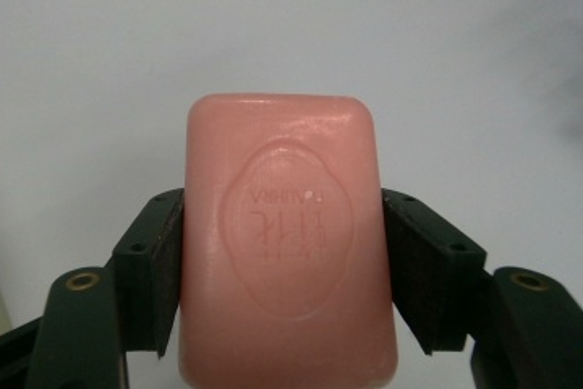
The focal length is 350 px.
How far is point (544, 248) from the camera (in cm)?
18.9
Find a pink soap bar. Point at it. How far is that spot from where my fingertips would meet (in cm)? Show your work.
Where the fingertips would meet: at (274, 214), depth: about 11.2 cm
Pink soap bar: at (287, 312), depth: about 7.3 cm
Ahead = object depth - fingertip depth = 7.3 - 11.2 = -3.9 cm
Right of the fingertips: about -0.1 cm
Down from the fingertips: about 1.8 cm
Distance = sqrt(ahead^2 + right^2 + down^2) = sqrt((-3.9)^2 + (-0.1)^2 + 1.8^2) = 4.3 cm
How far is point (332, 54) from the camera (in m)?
0.23
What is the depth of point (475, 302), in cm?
6.7
